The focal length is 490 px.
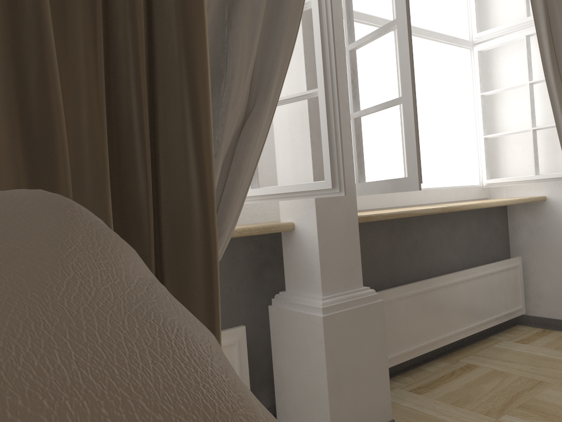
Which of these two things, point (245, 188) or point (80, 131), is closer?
point (80, 131)

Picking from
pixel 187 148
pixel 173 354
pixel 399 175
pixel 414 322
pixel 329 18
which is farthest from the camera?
pixel 399 175

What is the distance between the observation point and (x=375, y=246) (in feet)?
7.71

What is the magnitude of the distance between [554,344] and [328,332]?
1.73m

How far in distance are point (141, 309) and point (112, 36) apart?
763 mm

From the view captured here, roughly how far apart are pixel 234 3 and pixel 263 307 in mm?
1216

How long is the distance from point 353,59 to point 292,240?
79 cm

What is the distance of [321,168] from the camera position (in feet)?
5.46

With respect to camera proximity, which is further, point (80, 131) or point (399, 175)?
point (399, 175)

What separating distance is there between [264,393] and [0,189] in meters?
1.52

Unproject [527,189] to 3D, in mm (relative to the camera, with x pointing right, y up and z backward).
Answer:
(1521, 130, -3001)

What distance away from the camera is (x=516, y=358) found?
247cm

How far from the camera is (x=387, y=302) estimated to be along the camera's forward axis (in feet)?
7.29

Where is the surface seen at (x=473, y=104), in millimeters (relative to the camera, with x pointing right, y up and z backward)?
(1245, 685, -3141)

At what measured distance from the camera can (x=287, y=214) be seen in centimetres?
177

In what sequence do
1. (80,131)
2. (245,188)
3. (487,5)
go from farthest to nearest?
(487,5), (245,188), (80,131)

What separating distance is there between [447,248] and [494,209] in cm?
55

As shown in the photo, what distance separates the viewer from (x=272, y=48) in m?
1.12

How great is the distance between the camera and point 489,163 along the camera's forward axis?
3.18m

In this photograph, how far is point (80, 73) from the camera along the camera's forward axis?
2.62 ft

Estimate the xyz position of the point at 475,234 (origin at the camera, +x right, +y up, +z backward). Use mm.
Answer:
(1147, -138, -2877)

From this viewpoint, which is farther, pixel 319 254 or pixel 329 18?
pixel 319 254

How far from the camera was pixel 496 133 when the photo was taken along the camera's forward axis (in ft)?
9.98
